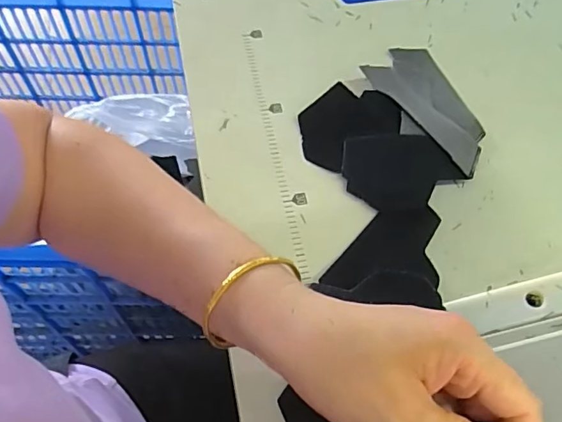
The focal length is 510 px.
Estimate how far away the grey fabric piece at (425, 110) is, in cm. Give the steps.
Edges: (360, 66), (473, 176)
Actual size ≈ 14.0 cm
Size in pixels = √((473 − 360)² + (176 − 66)²) = 158 px
Distance from the camera = focal length × actual size ÷ size in pixels = 510 × 14.0 ÷ 158 = 45.2 cm
